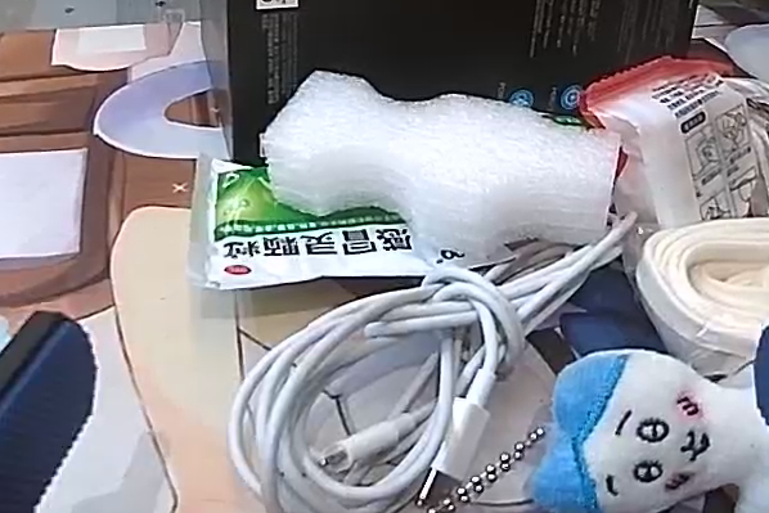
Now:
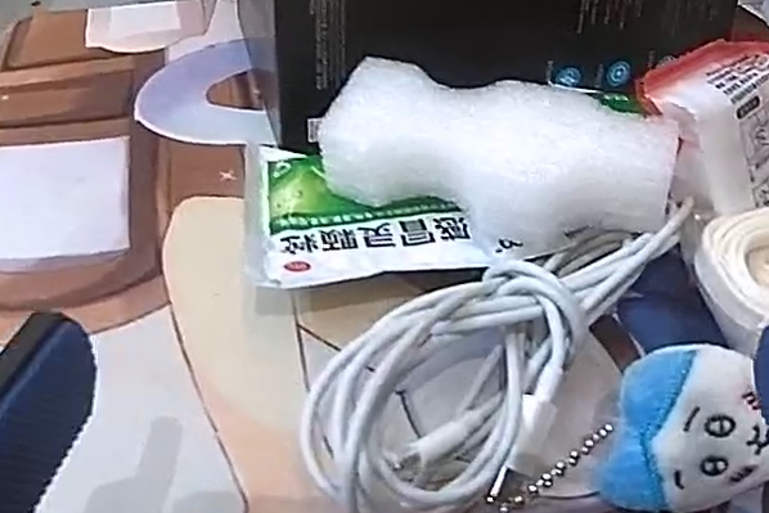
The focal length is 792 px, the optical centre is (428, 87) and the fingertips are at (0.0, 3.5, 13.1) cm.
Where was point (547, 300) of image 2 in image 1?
[482, 306]
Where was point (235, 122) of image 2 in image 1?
[192, 138]
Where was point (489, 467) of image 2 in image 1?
[416, 468]
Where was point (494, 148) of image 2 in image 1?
[437, 159]
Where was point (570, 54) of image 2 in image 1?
[523, 77]
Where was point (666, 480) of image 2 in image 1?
[599, 486]
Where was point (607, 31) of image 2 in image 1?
[560, 54]
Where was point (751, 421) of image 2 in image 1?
[686, 426]
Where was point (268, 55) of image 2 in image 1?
[224, 73]
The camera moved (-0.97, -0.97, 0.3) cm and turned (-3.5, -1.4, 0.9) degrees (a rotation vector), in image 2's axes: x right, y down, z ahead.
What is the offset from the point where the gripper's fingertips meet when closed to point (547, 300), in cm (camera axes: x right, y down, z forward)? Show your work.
Same point in image 1: (482, 306)
Lens distortion: small
With the camera's turn undone = (482, 306) rotated by (3.5, 1.4, -0.9) degrees = (504, 254)
Disparity in y = 254 - 300 = -46 px
Pixels from centre = 254 - 87 = 167 px
Depth = (focal length * move down - pixels from centre * move ahead) / disparity = (792 * (-0.97) - 167 * 0.3) / (-46) = (-768.24 - 50.1) / (-46) = -818.34 / (-46) = 17.8 cm
Right of the camera ≈ 2.8 cm
Down from the camera ≈ 5.0 cm
Offset = (right, down, depth) - fingertips = (2.8, 5.0, 17.8) - (0.0, 3.5, 13.1) = (2.8, 1.5, 4.7) cm
Would closing now pinch that exact spot? no
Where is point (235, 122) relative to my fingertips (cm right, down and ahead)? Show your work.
Same point in image 1: (192, 138)
Lens distortion: small
With the camera's turn undone = (192, 138) rotated by (3.5, 1.4, -0.9) degrees = (214, 93)
Disparity in y = 93 - 122 = -29 px
Pixels from centre = 93 - 87 = 6 px
Depth = (focal length * move down - pixels from centre * move ahead) / disparity = (792 * (-0.97) - 6 * 0.3) / (-29) = (-768.24 - 1.8) / (-29) = -770.04 / (-29) = 26.6 cm
Right of the camera = (x - centre x) * depth / focal length = (235 - 428) * 26.6 / 792 = -6.5 cm
Down from the camera = (y - centre y) * depth / focal length = (122 - 87) * 26.6 / 792 = 1.2 cm
Offset = (right, down, depth) - fingertips = (-6.5, 1.2, 26.6) - (0.0, 3.5, 13.1) = (-6.5, -2.3, 13.5) cm
Would closing now pinch that exact spot? no
